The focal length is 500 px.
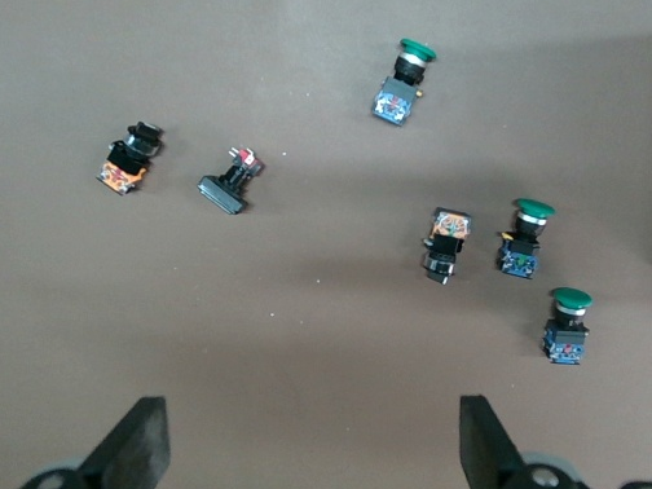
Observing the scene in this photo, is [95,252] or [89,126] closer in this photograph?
[89,126]

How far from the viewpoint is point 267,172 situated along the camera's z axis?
21.19 inches

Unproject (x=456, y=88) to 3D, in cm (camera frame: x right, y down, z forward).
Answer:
(13.2, -15.9, 49.9)

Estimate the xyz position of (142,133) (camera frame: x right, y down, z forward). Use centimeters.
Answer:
(-18.7, -11.4, 51.6)

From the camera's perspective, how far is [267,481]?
642 mm

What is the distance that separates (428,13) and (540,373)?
0.414 m

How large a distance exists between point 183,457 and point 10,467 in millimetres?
231

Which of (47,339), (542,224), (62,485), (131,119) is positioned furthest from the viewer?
(47,339)

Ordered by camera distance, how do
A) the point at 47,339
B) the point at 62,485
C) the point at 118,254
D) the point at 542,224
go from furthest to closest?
the point at 47,339 > the point at 118,254 > the point at 542,224 > the point at 62,485

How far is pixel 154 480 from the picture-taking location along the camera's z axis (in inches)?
5.64

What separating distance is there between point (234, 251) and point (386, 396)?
9.69 inches

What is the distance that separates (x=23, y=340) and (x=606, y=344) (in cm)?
68.5

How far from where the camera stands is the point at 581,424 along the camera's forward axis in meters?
0.584

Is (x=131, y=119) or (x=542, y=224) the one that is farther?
(x=131, y=119)

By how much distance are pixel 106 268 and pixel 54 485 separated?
0.513m

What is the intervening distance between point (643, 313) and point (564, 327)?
3.85 inches

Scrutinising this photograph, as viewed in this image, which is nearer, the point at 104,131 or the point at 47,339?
the point at 104,131

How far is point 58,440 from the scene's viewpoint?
0.652 meters

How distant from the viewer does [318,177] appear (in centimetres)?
53.5

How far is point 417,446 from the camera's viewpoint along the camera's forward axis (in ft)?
2.002

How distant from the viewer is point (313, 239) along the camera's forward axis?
1.815ft

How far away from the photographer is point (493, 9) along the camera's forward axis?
1.563 ft

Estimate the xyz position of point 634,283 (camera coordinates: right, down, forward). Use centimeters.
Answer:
(33.9, 4.3, 53.5)
